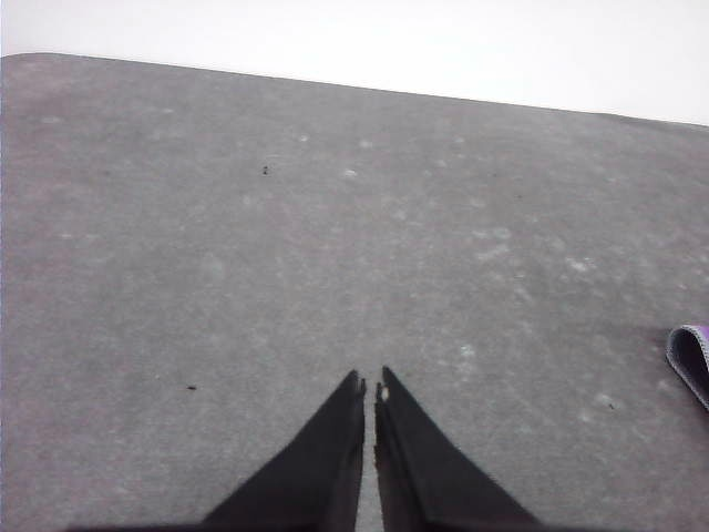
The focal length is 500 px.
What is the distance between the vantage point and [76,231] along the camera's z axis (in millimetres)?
344

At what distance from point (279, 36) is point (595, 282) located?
0.499m

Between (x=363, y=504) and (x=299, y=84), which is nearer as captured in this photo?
(x=363, y=504)

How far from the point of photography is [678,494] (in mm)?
237

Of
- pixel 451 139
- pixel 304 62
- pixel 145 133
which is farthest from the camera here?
pixel 304 62

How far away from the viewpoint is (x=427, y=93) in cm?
70.3

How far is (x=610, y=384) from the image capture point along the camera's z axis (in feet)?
0.955

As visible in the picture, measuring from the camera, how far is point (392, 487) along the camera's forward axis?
88 mm

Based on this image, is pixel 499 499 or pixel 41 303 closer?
pixel 499 499

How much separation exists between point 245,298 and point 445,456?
0.243 m

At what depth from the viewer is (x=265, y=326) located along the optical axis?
0.963ft

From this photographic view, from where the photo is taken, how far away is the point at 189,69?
2.197ft

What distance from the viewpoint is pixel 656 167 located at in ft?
1.917

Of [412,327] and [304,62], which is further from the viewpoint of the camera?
[304,62]

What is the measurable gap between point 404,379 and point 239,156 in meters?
0.292

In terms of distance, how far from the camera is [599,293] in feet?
1.193

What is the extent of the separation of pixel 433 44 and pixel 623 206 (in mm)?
333

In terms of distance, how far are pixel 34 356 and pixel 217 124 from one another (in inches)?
13.11

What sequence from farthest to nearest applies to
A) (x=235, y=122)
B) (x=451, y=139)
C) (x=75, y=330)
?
1. (x=451, y=139)
2. (x=235, y=122)
3. (x=75, y=330)

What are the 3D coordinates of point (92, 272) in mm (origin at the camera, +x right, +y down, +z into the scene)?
(-170, 4, 312)

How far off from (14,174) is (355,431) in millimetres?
416

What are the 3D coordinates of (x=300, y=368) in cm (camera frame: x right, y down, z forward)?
(-3.7, 5.6, 27.1)

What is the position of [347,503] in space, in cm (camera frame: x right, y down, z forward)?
(-0.4, 4.1, 8.8)
